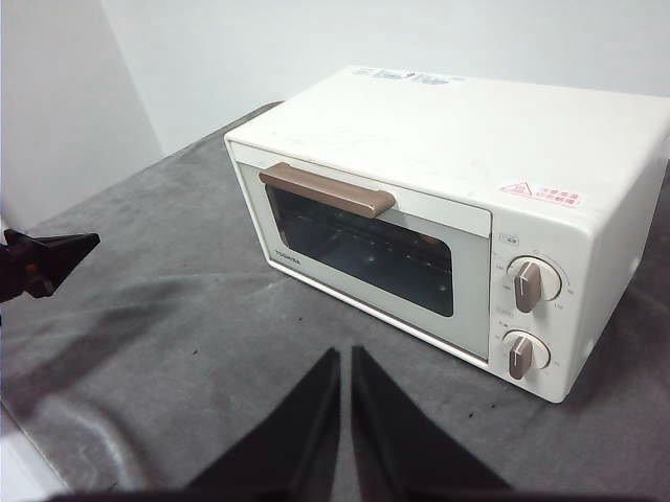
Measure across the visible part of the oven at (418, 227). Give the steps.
True size: about 26.6 cm
Edges: (376, 315), (490, 80)
Size in the image = sqrt((490 - 376)^2 + (315 - 80)^2) = 261 px
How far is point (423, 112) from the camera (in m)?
0.450
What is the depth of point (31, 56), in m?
1.187
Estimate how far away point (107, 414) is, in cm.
47.4
